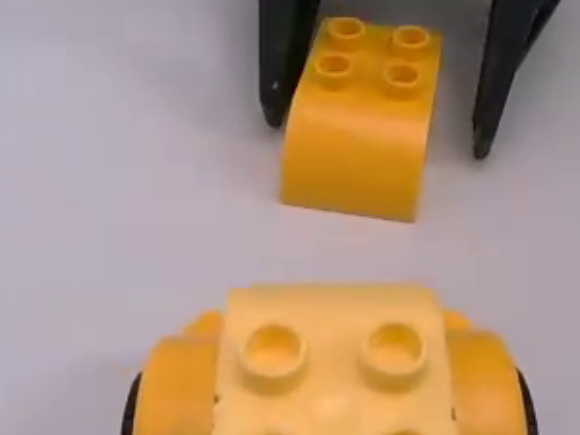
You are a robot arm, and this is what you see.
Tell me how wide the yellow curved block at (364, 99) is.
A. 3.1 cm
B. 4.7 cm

A

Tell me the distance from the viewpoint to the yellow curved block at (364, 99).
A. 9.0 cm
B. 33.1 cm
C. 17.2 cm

C

